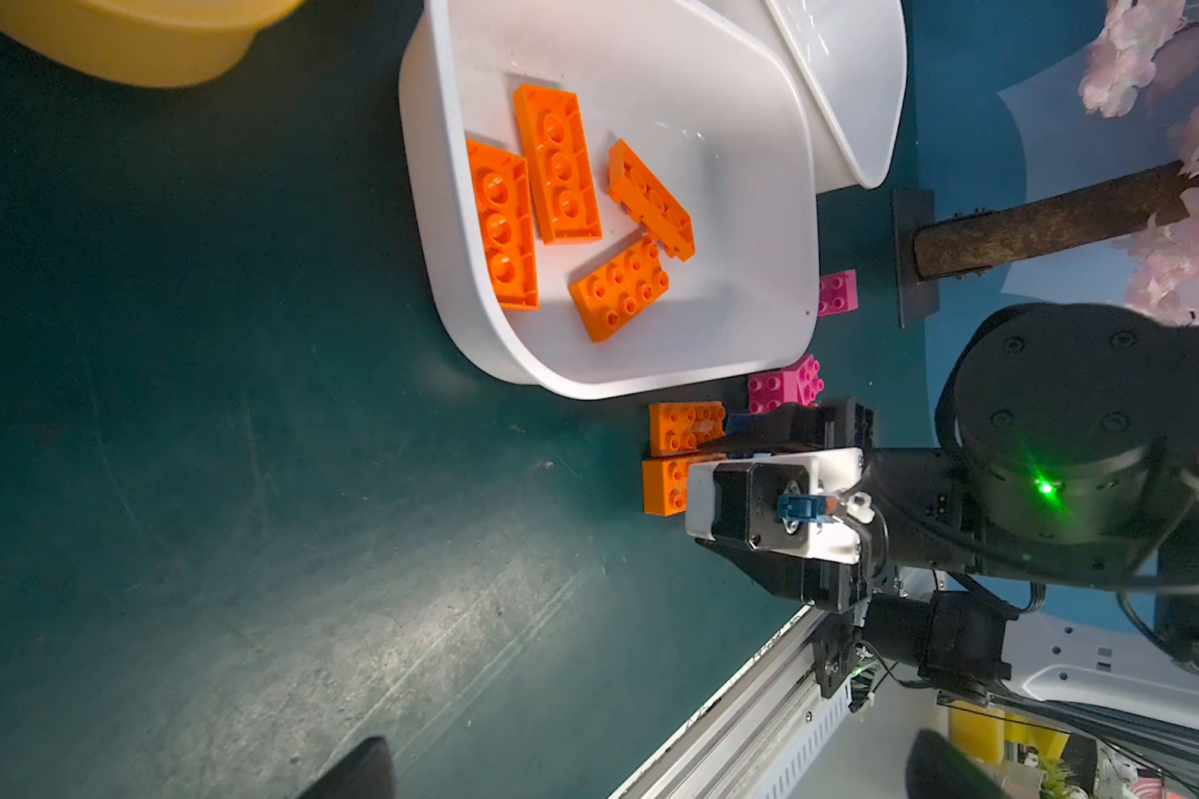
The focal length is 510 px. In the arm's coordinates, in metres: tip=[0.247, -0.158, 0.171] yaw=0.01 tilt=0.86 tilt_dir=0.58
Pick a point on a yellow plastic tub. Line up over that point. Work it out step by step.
Yellow plastic tub: pixel (146, 24)
Where the gripper would land: (370, 586)
Gap right in the image ≈ -0.061 m
Gap up in the image ≈ 0.145 m
Image right, in the arm's axes = (cos(yaw), sin(yaw)) = (cos(0.01), sin(0.01)) = (1.000, 0.010)
Image up, in the arm's axes = (-sin(yaw), cos(yaw)) = (-0.010, 1.000)
Move = gap right × image right + gap up × image up = -0.061 × (1.000, 0.010) + 0.145 × (-0.010, 1.000) = (-0.062, 0.144) m
New position = tip + move = (0.247, -0.158) + (-0.062, 0.144) = (0.185, -0.014) m
Length of the move = √((-0.062)² + 0.144²) = 0.157 m
Lined up before moving (within 0.02 m)? 0.157 ≥ 0.02, so no
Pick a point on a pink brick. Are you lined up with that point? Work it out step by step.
Pink brick: pixel (792, 384)
Where the gripper would land: (370, 586)
Gap right in the image ≈ 0.285 m
Gap up in the image ≈ 0.094 m
Image right, in the arm's axes = (cos(yaw), sin(yaw)) = (cos(0.01), sin(0.01)) = (1.000, 0.010)
Image up, in the arm's axes = (-sin(yaw), cos(yaw)) = (-0.010, 1.000)
Move = gap right × image right + gap up × image up = 0.285 × (1.000, 0.010) + 0.094 × (-0.010, 1.000) = (0.284, 0.097) m
New position = tip + move = (0.247, -0.158) + (0.284, 0.097) = (0.531, -0.061) m
Length of the move = √(0.284² + 0.097²) = 0.300 m
Lined up (within 0.02 m)? 0.300 ≥ 0.02, so no
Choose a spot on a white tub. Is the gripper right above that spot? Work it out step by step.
White tub: pixel (682, 87)
Where the gripper would land: (370, 586)
Gap right in the image ≈ 0.157 m
Gap up in the image ≈ 0.241 m
Image right, in the arm's axes = (cos(yaw), sin(yaw)) = (cos(0.01), sin(0.01)) = (1.000, 0.010)
Image up, in the arm's axes = (-sin(yaw), cos(yaw)) = (-0.010, 1.000)
Move = gap right × image right + gap up × image up = 0.157 × (1.000, 0.010) + 0.241 × (-0.010, 1.000) = (0.155, 0.243) m
New position = tip + move = (0.247, -0.158) + (0.155, 0.243) = (0.402, 0.085) m
Length of the move = √(0.155² + 0.243²) = 0.288 m
Lined up (within 0.02 m)? 0.288 ≥ 0.02, so no
